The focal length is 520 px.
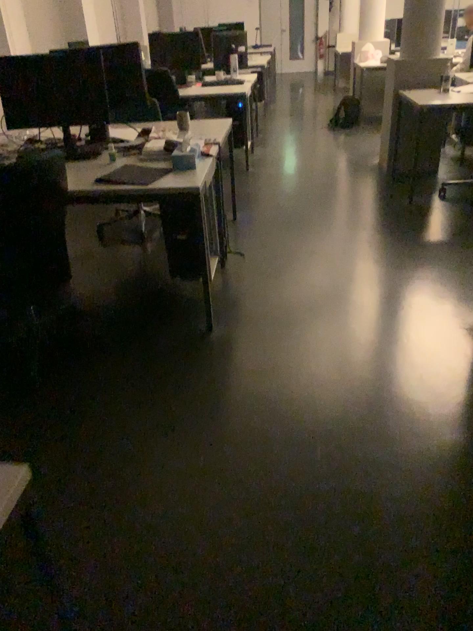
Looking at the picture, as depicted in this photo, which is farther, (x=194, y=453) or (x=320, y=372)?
(x=320, y=372)

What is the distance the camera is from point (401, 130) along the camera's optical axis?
180 inches

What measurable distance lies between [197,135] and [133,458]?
2079mm

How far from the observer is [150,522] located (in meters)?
1.62

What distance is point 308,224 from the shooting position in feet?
12.7

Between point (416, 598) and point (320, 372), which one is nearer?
point (416, 598)

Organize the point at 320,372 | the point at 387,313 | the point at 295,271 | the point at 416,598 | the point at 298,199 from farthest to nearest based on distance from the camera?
1. the point at 298,199
2. the point at 295,271
3. the point at 387,313
4. the point at 320,372
5. the point at 416,598

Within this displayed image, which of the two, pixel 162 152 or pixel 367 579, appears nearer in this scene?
pixel 367 579

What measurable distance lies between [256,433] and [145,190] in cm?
119

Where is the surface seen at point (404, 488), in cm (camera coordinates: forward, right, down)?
(168, 55, 58)

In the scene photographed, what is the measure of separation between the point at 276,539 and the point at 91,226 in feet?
10.2

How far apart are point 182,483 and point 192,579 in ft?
1.15

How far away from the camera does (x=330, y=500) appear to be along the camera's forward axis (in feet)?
5.44

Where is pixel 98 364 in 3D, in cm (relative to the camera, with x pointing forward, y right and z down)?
(241, -63, 26)

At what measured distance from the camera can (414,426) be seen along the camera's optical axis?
1931 mm

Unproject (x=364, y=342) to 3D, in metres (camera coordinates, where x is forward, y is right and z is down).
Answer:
(2.43, 0.60, 0.16)

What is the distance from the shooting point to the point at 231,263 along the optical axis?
3.31 meters

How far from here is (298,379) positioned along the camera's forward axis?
2.22 meters

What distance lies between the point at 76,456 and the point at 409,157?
3826mm

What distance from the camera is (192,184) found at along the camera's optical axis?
94.2 inches

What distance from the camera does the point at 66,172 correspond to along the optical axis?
2607 millimetres

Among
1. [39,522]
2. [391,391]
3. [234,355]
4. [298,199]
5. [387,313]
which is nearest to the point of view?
[39,522]

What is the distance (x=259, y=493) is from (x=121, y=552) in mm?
461
